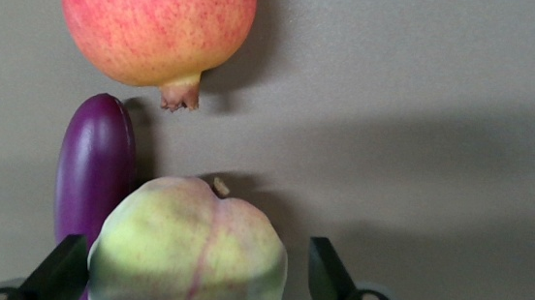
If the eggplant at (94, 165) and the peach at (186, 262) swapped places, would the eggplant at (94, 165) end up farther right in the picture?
yes

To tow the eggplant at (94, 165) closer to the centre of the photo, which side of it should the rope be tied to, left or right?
right

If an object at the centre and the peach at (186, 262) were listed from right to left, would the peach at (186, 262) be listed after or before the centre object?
after

